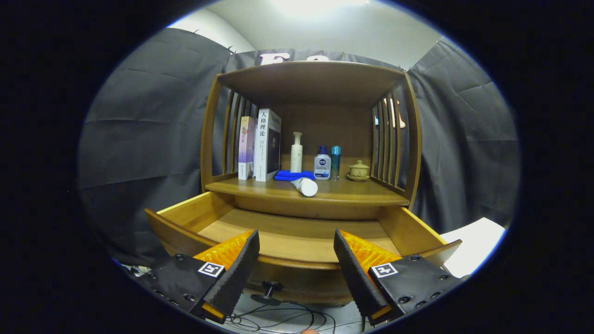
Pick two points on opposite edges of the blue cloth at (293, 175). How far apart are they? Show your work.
Actual size ~ 13.1 cm
Opposite edges: (275, 175), (313, 175)
Size in the image = 313 - 275 = 38 px
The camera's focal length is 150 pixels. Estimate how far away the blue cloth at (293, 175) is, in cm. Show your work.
Distance = focal length * actual size / size in the image = 150 * 13.1 / 38 = 51.7 cm
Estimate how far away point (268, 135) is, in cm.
47.1
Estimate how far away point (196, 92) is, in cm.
72.6
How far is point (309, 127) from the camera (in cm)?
63.9
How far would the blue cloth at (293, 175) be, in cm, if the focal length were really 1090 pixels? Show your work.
Distance = focal length * actual size / size in the image = 1090 * 13.1 / 38 = 375.8 cm
